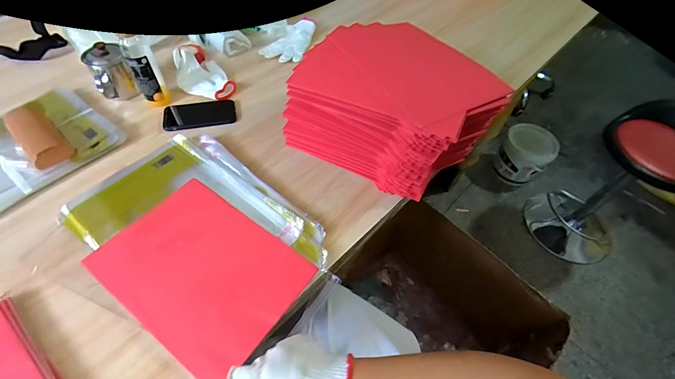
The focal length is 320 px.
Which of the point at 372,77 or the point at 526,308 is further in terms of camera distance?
the point at 526,308

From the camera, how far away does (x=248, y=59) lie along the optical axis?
82.9 cm

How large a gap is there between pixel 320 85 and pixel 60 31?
0.737 m

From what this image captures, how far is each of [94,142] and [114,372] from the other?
1.404ft

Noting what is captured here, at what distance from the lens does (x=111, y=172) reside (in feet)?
1.929

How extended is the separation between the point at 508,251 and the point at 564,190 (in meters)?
0.372

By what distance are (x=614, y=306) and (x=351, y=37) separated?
57.75 inches

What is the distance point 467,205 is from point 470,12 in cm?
84.7

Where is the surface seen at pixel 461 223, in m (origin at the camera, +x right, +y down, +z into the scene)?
(0.593, 0.162, 1.523)

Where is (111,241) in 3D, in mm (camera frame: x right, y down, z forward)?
(-357, 83, 505)

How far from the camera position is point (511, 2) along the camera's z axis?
1.099 meters

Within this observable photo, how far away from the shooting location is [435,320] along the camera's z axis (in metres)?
1.198

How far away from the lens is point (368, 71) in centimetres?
58.7

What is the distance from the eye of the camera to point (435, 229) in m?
0.980

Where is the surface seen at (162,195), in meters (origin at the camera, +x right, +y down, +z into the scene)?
(-0.309, 0.011, 0.563)

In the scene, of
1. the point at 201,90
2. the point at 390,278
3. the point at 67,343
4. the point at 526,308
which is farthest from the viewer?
the point at 390,278

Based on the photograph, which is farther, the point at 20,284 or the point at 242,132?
the point at 242,132

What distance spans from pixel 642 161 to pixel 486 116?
77.1cm

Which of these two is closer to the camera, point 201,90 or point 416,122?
point 416,122

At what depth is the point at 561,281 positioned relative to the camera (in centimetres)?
132.1

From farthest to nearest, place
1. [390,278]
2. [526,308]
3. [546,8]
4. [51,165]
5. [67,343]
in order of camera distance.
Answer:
[390,278], [546,8], [526,308], [51,165], [67,343]

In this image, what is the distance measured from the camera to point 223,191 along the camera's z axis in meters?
0.572

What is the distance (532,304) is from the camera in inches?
33.05
